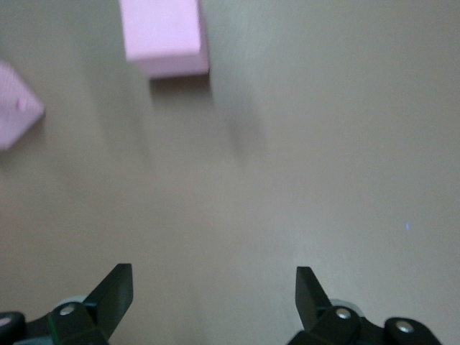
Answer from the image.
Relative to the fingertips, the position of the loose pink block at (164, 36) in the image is higher.
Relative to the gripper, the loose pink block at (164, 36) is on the left.
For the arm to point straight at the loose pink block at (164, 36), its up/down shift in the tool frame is 0.170 metres up.
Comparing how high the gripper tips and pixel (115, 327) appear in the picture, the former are higher.
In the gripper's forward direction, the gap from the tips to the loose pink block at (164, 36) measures 0.078 metres.
